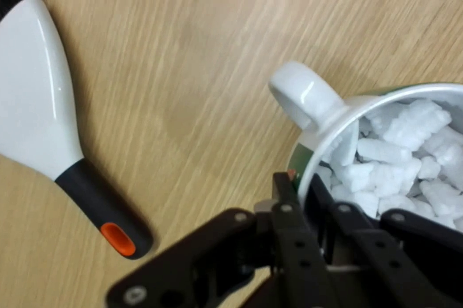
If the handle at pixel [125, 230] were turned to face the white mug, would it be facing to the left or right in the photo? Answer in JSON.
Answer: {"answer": "right"}
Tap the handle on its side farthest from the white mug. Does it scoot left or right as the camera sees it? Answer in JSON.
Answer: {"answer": "right"}
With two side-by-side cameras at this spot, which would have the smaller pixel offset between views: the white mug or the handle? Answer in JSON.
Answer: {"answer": "the handle"}
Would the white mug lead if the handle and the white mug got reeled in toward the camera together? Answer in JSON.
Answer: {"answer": "yes"}
